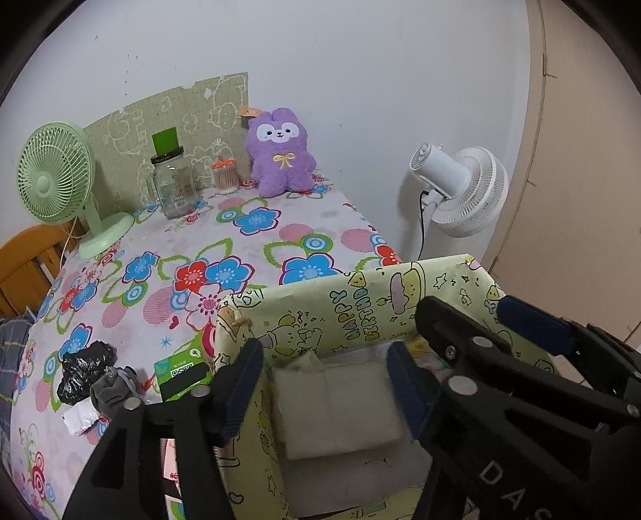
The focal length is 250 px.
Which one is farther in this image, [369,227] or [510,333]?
[369,227]

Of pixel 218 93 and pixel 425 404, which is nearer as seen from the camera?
pixel 425 404

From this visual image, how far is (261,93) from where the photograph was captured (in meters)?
0.436

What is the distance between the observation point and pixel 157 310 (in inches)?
10.19

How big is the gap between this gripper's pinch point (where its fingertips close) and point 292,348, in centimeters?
5.9

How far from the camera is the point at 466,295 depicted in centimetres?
17.7

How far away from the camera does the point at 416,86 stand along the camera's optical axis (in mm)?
505

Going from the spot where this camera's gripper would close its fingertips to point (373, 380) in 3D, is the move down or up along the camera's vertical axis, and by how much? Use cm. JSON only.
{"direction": "down", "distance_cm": 3.9}

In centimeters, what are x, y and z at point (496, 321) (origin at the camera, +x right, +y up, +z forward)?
(12.6, -3.0, 14.5)

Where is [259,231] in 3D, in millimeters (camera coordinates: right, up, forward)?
(-101, 77, 378)

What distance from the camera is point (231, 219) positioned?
41.2 cm

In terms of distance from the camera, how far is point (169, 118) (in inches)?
15.54

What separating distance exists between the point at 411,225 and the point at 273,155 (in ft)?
1.943

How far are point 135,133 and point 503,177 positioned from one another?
0.910 m

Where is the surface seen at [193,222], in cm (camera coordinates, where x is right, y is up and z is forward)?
(-24.5, 10.8, 41.4)

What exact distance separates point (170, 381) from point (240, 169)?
20.70 inches

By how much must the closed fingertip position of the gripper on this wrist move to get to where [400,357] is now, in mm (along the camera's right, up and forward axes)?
(30, 5, -44)

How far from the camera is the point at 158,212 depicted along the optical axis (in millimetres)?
465

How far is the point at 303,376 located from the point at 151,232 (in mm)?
436

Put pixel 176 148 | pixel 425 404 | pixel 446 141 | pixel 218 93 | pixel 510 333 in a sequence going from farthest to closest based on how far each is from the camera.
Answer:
pixel 446 141, pixel 218 93, pixel 176 148, pixel 510 333, pixel 425 404

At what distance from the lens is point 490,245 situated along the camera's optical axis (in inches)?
40.03

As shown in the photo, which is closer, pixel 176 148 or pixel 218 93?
pixel 176 148

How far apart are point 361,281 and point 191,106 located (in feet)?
1.859

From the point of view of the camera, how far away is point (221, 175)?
0.469 metres

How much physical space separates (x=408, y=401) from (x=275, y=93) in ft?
2.041

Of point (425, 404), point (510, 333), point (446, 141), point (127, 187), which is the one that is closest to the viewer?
point (425, 404)

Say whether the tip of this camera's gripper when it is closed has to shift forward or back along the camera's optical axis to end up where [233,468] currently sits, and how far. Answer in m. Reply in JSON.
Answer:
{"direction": "back", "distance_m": 0.055}
